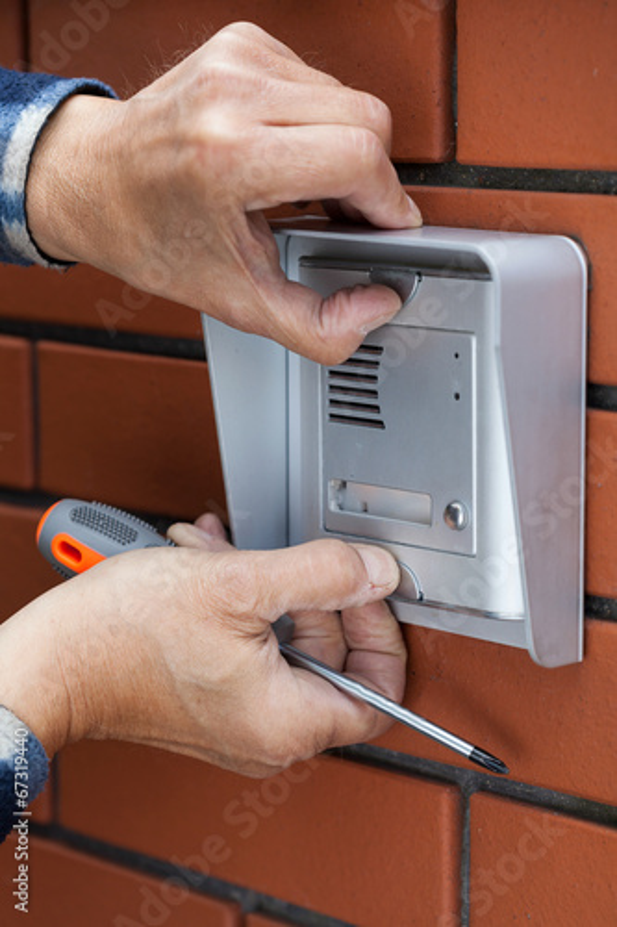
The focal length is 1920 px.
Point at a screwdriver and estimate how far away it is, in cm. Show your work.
Pixel: (123, 533)
Opposite edges: (49, 510), (508, 770)
Size in pixels = √((508 − 49)² + (770 − 510)²) = 528 px
Actual size ≈ 20.0 cm
Distance from the camera = focal length × actual size ÷ size in pixels = 1920 × 20.0 ÷ 528 = 72.7 cm
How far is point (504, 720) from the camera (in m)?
0.701
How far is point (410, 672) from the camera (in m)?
0.729
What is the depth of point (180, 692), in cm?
68.5
